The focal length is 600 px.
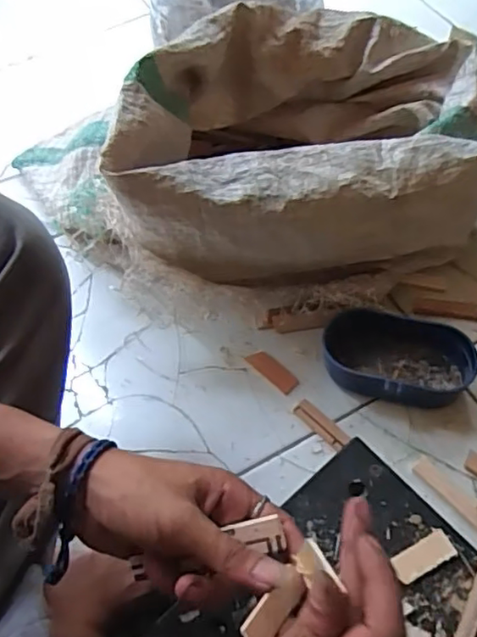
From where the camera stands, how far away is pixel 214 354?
68.0 cm

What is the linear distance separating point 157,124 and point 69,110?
595mm

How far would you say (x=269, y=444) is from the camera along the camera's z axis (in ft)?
2.031

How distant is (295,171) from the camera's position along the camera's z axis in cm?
59.6

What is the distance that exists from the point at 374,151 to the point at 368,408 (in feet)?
0.877

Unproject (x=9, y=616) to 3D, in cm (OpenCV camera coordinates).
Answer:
(-15.3, 19.8, 40.6)

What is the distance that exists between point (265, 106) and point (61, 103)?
0.505 meters

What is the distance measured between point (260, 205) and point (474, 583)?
36.2 cm

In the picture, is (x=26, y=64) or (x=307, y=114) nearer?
(x=307, y=114)

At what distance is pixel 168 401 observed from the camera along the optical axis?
65.4cm

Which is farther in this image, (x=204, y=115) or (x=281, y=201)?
(x=204, y=115)

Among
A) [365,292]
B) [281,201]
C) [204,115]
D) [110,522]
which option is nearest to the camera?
[110,522]

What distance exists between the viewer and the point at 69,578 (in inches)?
18.87

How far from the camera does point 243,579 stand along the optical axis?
32.6 centimetres

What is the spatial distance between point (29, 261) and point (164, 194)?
16.0cm

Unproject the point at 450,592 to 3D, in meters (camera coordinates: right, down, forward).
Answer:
(0.146, 0.189, 0.413)

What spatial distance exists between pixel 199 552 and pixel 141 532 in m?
0.035

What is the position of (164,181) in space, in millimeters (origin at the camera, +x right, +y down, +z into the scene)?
(-67, -125, 551)

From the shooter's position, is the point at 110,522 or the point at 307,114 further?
the point at 307,114

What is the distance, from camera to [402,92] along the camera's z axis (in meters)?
0.725

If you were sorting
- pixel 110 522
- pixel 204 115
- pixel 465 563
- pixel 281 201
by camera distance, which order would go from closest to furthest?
pixel 110 522 < pixel 465 563 < pixel 281 201 < pixel 204 115

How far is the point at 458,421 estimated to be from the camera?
0.611m

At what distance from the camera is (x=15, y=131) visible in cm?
108.2
